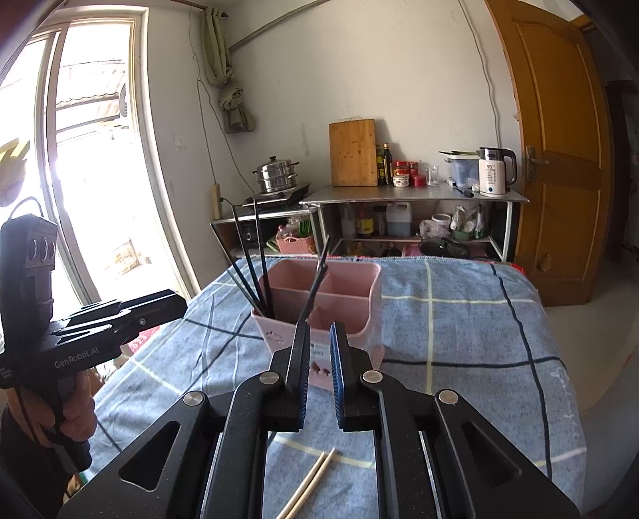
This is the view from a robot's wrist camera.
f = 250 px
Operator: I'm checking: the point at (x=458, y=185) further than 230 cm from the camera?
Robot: no
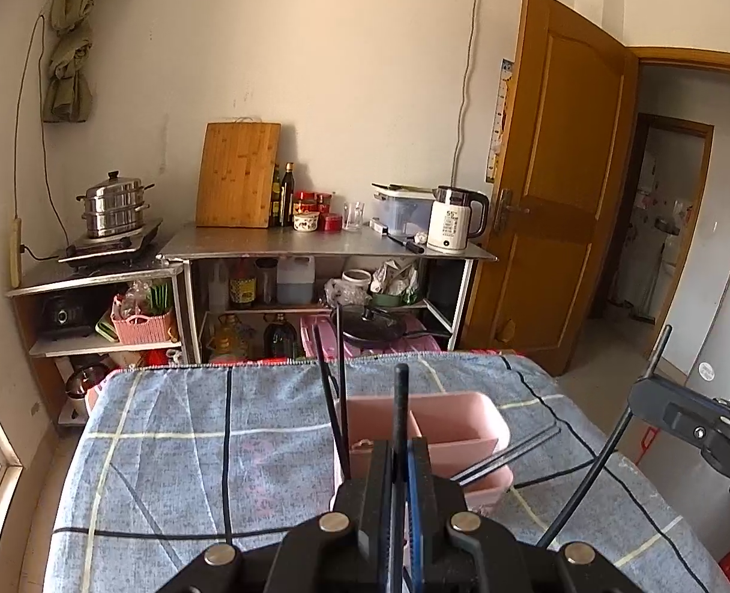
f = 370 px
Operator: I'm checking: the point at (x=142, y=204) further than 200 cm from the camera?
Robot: no
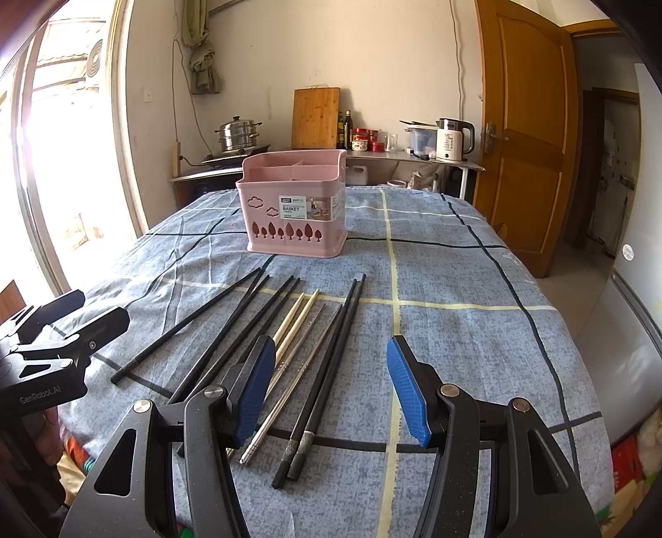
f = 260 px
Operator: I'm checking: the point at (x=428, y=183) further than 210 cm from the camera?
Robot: no
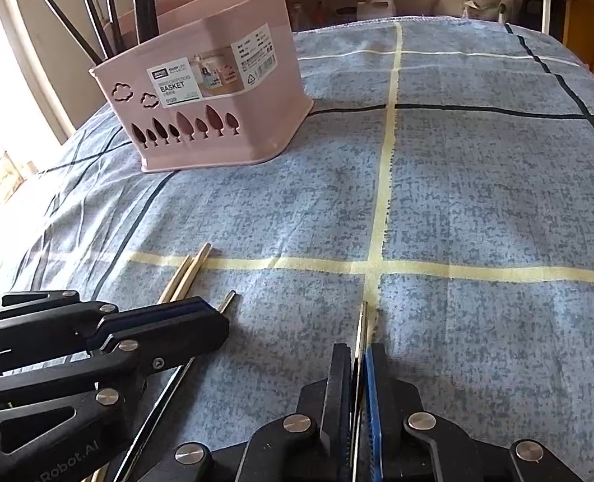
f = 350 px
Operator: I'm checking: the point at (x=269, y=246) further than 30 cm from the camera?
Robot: no
